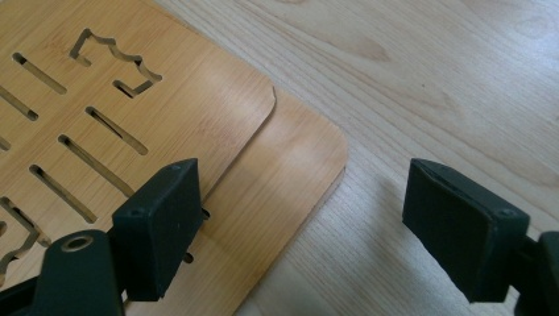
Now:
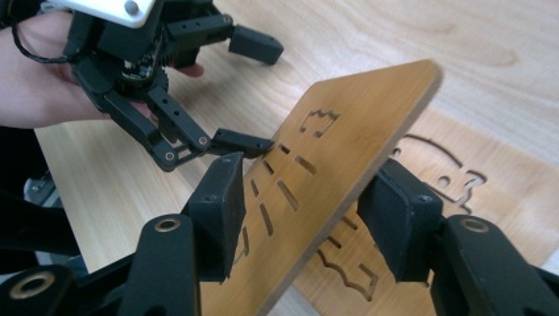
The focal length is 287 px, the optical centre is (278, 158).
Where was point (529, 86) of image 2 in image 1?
[313, 28]
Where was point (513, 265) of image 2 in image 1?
on the gripper
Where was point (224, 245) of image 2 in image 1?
on the gripper
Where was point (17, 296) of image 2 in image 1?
on the gripper
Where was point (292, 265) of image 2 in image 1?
moved
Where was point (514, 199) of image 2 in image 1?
[275, 153]
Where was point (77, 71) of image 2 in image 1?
out of view
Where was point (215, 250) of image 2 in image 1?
on the gripper
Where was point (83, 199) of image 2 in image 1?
out of view
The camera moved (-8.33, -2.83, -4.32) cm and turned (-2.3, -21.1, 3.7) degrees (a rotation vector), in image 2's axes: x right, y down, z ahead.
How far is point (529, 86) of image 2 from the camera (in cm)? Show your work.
In image 1: (313, 28)
Lens distortion: small
Corrected for the turn = (313, 28) rotated by (2.3, 21.1, -3.7) degrees = (422, -9)
Disparity in x = 422 − 529 = -107 px
Pixels from centre = 422 − 278 = 144 px
Depth = (focal length × move right − pixels from centre × move ahead) / disparity = (287 × (-8.33) − 144 × (-4.32)) / (-107) = (-2390.71 − (-622.08)) / (-107) = -1768.63 / (-107) = 16.5 cm
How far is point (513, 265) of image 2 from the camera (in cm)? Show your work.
In image 1: it moves with the camera, so can't triangulate
Depth ≈ 5.5 cm
